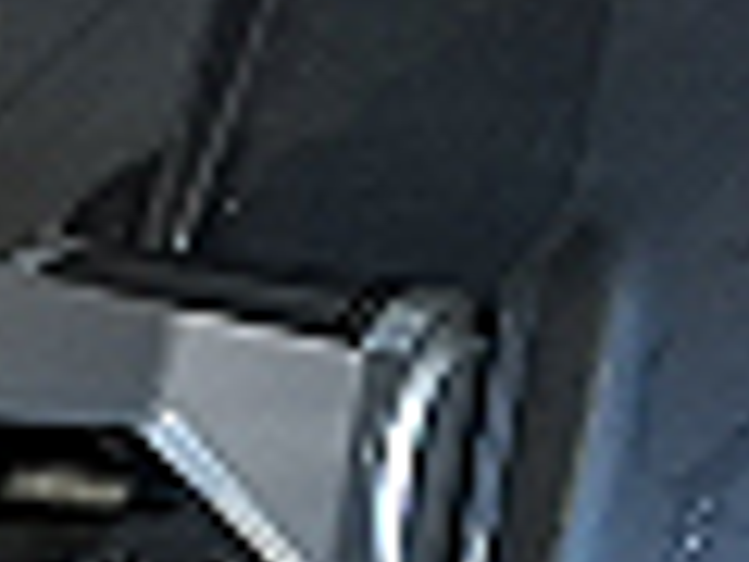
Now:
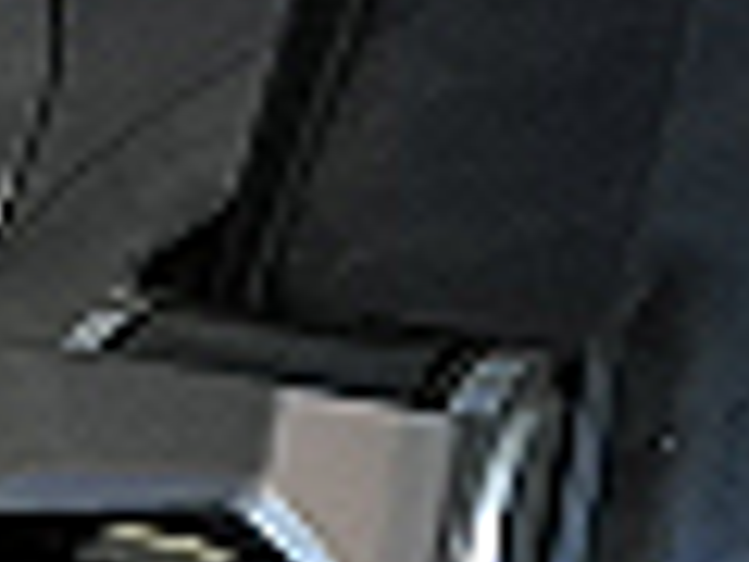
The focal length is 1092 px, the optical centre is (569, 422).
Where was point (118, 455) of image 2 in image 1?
moved
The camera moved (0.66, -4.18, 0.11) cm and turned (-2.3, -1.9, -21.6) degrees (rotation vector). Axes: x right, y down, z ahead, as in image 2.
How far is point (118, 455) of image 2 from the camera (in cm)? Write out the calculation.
Same point in image 1: it moved, so can't triangulate
Depth: about 22.4 cm
